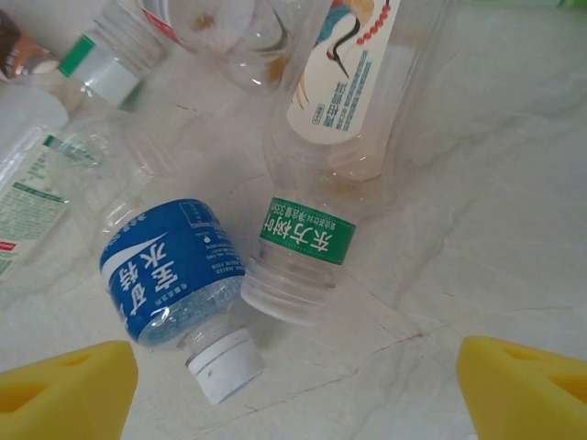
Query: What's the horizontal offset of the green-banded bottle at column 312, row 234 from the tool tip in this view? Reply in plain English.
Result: My estimate is 8 mm to the right.
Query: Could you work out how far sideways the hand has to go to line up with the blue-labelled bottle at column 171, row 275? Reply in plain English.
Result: I'd say 52 mm to the left.
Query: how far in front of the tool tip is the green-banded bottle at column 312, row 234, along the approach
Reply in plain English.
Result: Estimated 61 mm.
